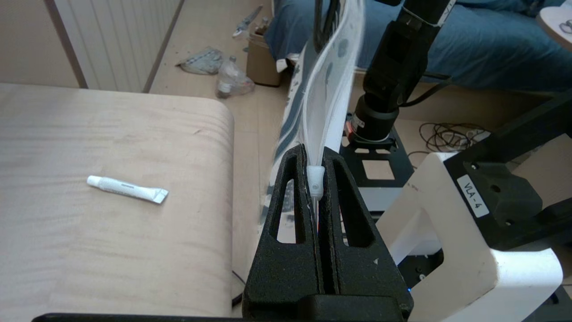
Could you estimate how far point [196, 61] is from the camera? Roughly is fine.
=> 1.7m
Could you estimate how far point [39, 252] is from the camera? Roughly is fine.
=> 0.2m
Could you estimate how far point [163, 81] is from the camera? Roughly is fine.
=> 1.6m
Could you estimate how far point [198, 297] is from the camera? Roughly is fine.
=> 0.2m
Could you estimate how far point [176, 13] is from the camera? Roughly is fine.
=> 2.1m
Could you estimate how far point [211, 86] is from the camera? Roughly is fine.
=> 1.6m
What's the as-the-crow-flies distance from point [196, 61] to point [39, 252]? Roughly is fine.
=> 1.7m
Give the depth of point [128, 112] relative to the camera. Roughly is fine.
=> 0.4m
